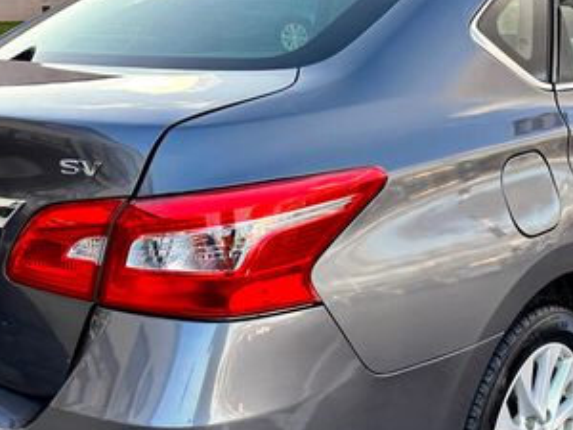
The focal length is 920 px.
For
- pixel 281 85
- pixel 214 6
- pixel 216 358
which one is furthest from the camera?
pixel 214 6

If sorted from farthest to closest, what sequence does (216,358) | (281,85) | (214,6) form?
(214,6) > (281,85) > (216,358)

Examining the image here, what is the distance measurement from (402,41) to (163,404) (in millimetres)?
928

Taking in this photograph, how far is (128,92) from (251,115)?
0.30 metres

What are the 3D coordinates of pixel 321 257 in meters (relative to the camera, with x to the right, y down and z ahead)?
(0.06, 0.07, 1.61)

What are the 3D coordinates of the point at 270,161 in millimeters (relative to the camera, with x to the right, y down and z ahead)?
(-27, -92, 1593)

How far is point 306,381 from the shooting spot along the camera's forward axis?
160 centimetres

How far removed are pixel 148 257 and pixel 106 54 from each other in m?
0.88

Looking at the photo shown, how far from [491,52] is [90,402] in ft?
3.89

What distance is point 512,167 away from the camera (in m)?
1.99

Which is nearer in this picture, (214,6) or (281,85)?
(281,85)

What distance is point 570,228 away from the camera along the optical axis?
2115 mm

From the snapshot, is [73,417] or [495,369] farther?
[495,369]

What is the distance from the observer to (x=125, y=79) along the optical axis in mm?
1959

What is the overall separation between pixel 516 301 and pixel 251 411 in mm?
723

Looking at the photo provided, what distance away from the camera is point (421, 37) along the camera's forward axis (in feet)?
6.53

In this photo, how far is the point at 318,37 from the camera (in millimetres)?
2034

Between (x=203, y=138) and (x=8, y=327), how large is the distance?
1.71 ft

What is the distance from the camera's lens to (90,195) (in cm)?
158

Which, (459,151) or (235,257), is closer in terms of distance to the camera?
(235,257)

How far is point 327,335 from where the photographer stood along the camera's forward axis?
1614mm

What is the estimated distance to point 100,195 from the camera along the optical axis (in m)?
1.57

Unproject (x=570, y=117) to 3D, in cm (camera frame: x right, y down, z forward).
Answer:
(69, -24, 220)
